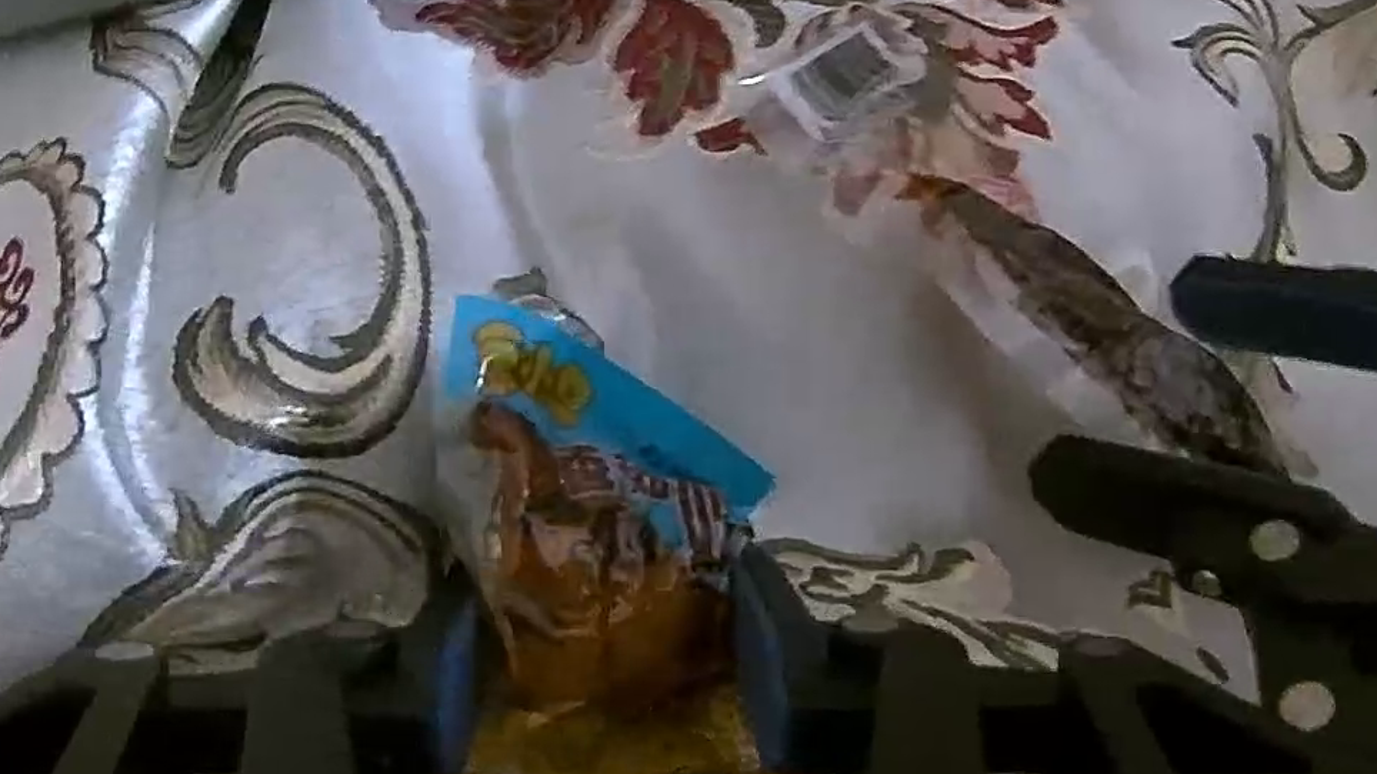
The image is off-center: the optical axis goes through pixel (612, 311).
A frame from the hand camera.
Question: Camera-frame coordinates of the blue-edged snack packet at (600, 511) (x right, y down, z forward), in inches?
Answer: (-0.1, 1.0, 5.5)

